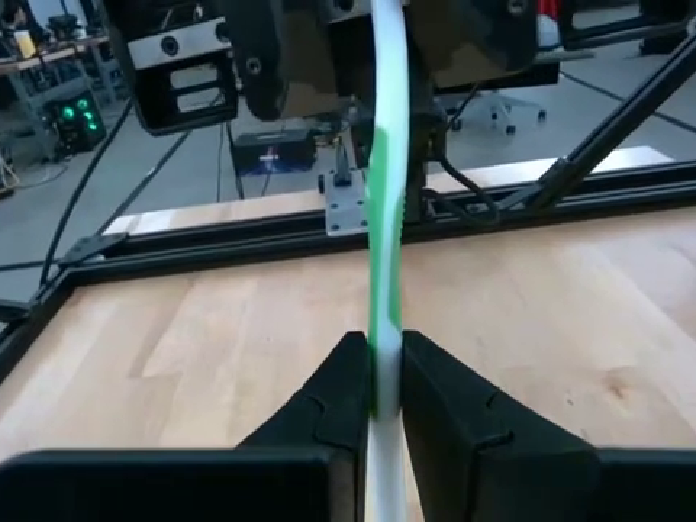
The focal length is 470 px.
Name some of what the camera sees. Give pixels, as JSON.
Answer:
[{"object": "green-and-white toothbrush", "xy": [383, 174]}]

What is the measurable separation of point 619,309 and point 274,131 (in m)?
3.15

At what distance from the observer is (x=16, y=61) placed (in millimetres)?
3780

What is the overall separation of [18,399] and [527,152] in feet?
9.84

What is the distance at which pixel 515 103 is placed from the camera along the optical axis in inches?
141.21

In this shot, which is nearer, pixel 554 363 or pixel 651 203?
pixel 554 363

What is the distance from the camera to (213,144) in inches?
152.21

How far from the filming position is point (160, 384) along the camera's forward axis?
0.35 meters

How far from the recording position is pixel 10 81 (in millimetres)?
3862

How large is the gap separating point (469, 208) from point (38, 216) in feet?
10.79

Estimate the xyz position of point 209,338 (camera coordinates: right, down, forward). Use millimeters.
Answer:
(-118, 66, 396)

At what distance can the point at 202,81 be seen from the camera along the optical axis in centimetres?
17.2

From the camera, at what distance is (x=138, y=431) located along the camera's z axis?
317 millimetres

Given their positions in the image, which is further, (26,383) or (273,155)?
(273,155)

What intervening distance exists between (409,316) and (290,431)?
1.100 ft

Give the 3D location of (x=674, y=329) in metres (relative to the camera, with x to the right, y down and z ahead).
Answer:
(0.236, 0.050, 0.342)

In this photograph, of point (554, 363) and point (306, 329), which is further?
point (306, 329)

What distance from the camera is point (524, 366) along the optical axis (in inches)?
12.96
